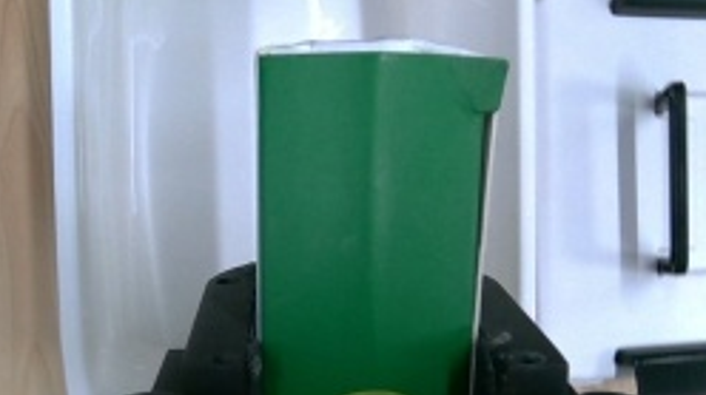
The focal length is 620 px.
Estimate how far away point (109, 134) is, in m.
0.332
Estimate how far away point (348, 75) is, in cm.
7.4
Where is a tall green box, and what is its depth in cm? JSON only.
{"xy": [377, 106], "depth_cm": 7.4}
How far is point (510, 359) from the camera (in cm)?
7.7
